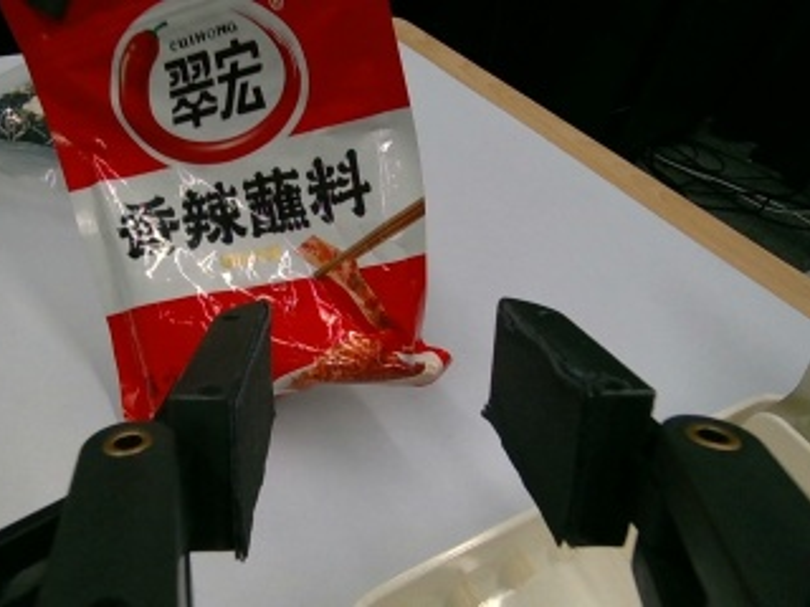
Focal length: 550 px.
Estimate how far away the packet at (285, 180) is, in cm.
22.2
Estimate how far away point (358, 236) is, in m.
0.220
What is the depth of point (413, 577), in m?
0.164
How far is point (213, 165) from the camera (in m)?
0.216
